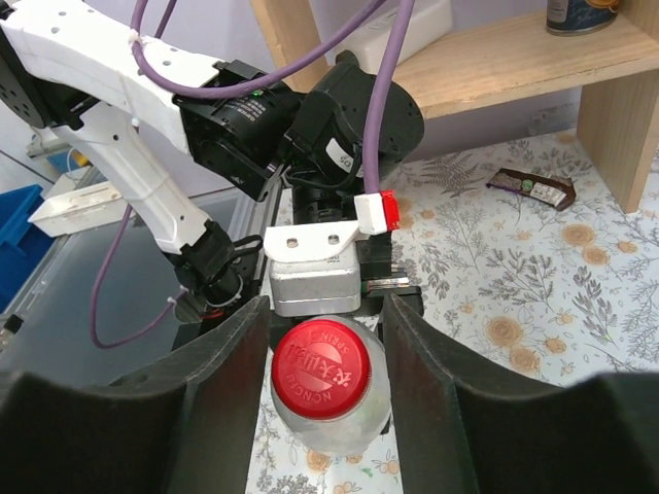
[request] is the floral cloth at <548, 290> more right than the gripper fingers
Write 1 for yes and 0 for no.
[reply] 1
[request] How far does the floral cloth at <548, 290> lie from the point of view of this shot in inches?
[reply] 19.5 inches
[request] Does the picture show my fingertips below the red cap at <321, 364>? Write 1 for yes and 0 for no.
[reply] 0
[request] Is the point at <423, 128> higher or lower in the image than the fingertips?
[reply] higher
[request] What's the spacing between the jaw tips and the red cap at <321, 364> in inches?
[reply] 1.3 inches
